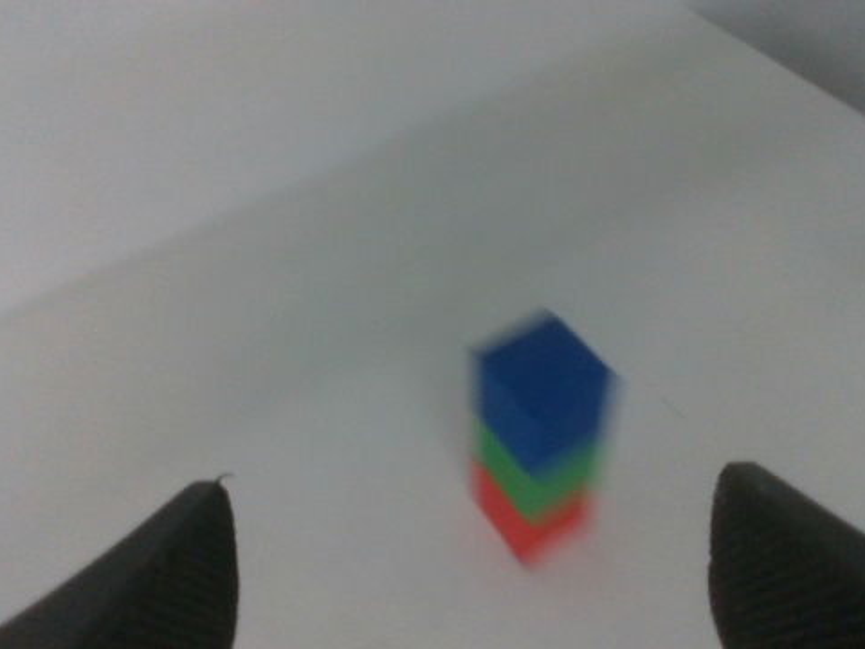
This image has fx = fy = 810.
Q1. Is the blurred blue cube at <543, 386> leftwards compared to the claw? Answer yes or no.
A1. no

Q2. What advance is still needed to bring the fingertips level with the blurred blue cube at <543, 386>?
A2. 25.6 cm

